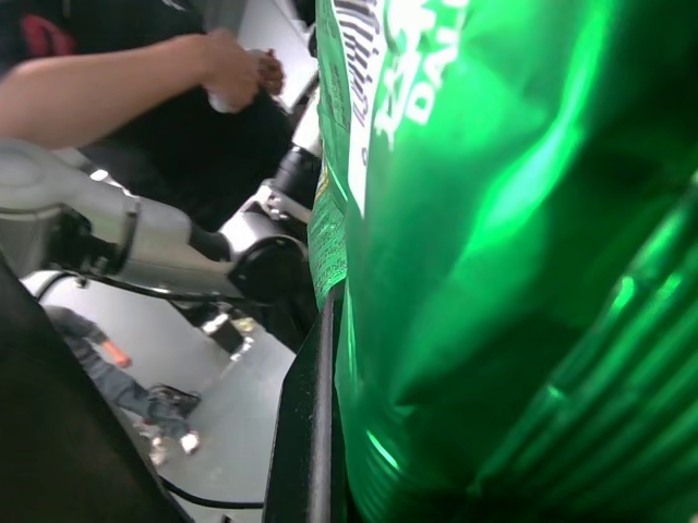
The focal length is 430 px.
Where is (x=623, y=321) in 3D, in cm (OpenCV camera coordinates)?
(3.1, 0.7, 4.7)

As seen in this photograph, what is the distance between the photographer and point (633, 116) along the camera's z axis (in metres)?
0.041

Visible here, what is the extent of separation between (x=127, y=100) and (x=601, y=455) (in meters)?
0.484

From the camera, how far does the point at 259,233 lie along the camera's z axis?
0.388 metres

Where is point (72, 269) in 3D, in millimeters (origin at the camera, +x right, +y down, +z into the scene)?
(-192, 7, 302)

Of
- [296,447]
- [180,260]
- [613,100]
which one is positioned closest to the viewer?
[613,100]

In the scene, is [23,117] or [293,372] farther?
[23,117]

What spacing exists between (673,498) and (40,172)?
34.8 centimetres

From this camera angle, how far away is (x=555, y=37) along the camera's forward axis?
0.138ft

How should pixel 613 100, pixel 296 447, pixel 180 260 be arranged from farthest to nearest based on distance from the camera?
1. pixel 180 260
2. pixel 296 447
3. pixel 613 100

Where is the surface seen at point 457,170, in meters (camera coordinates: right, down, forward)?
(0.013, -0.010, 0.050)

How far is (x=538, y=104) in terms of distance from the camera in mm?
44

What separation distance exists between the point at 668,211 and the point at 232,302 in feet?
1.264

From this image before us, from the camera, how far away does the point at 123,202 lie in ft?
1.070

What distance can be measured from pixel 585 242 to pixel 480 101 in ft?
0.062

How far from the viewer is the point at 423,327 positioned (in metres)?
0.055

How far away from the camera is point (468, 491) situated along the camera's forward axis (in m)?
0.059

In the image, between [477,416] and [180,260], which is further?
[180,260]

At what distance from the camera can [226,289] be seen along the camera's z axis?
382mm

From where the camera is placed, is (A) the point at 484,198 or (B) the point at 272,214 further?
(B) the point at 272,214

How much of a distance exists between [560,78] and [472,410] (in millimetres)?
39

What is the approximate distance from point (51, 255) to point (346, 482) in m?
0.305

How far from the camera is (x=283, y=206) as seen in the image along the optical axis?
39.2cm
